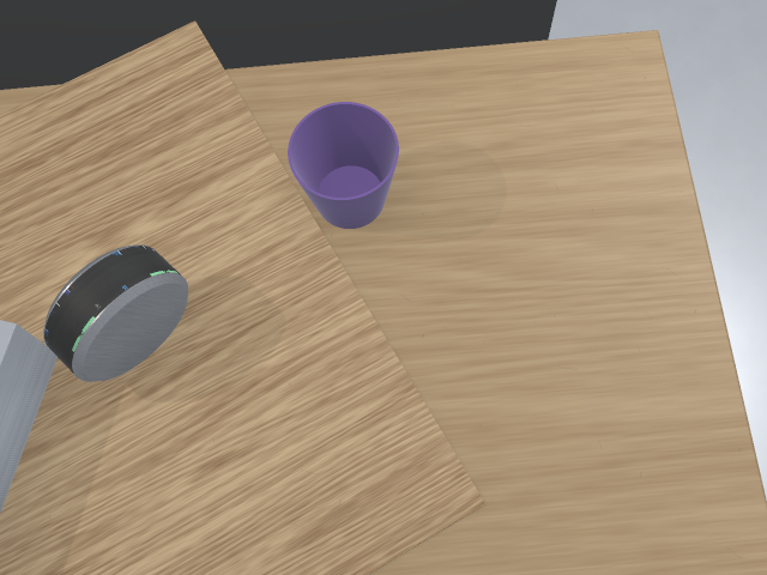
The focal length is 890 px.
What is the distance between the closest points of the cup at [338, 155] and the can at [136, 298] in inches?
3.5
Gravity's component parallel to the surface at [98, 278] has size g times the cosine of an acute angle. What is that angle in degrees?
82
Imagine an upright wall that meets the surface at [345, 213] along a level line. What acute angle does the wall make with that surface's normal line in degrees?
81
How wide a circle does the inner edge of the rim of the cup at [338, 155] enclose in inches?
2.5
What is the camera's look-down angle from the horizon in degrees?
70
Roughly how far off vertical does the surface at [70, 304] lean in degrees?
68
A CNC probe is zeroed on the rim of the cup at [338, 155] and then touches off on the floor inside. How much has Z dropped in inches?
2.5
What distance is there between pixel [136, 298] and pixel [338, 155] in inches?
6.9
